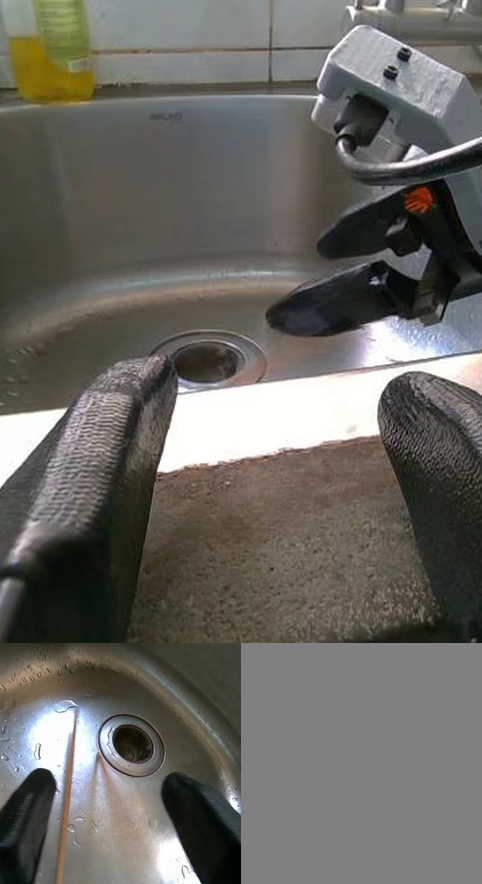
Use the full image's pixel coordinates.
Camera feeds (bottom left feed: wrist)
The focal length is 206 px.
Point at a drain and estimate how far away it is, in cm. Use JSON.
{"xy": [132, 743], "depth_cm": 29.8}
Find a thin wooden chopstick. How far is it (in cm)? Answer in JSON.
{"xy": [67, 794], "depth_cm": 24.2}
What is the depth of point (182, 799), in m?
0.084
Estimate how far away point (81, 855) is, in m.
0.218
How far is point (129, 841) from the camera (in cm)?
23.8
